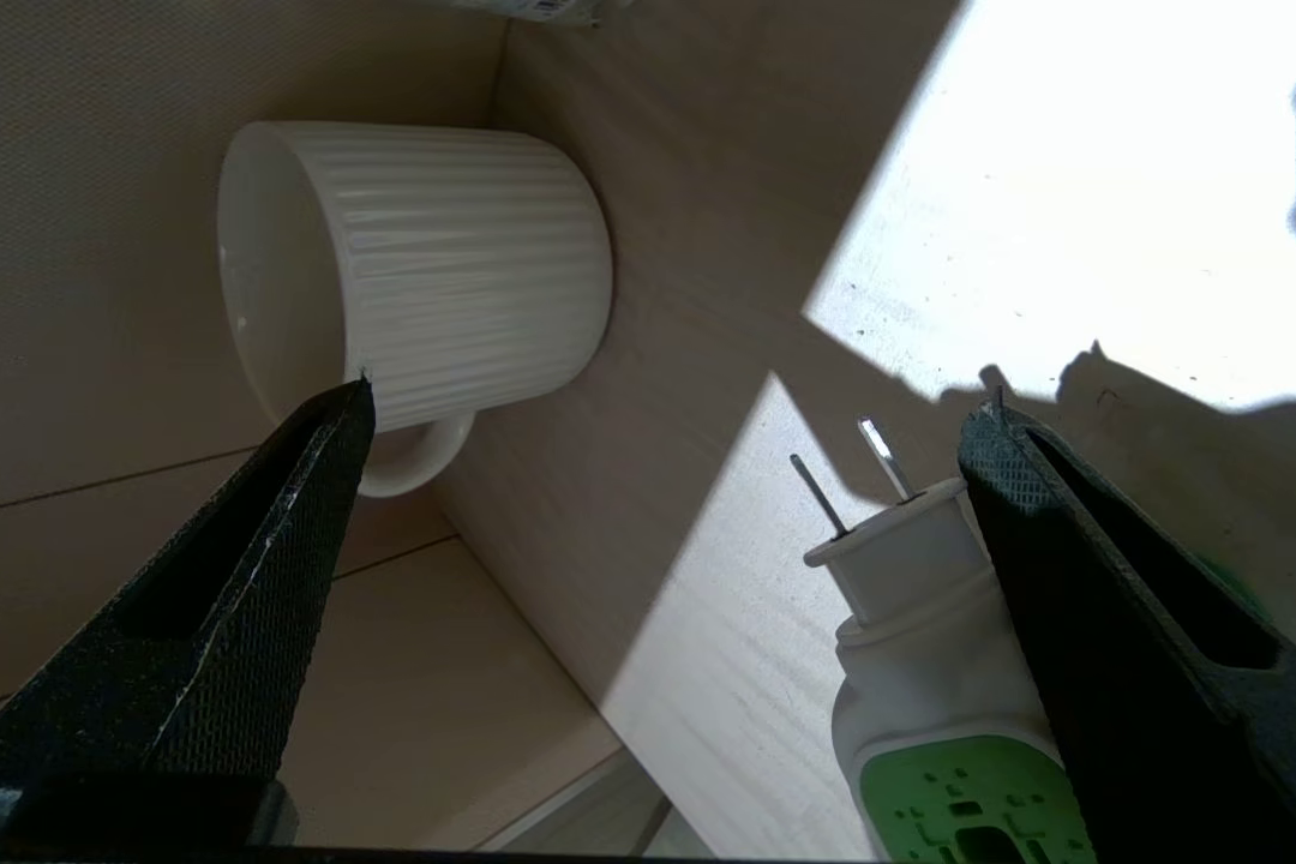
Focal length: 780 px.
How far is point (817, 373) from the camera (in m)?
0.207
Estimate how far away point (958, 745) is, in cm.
11.5
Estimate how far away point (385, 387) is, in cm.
21.3
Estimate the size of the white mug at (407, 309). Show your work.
Real size ≈ 11.9 cm
Edge pixels: (227, 309), (609, 309)
Size in pixels = 609 − 227 = 382 px
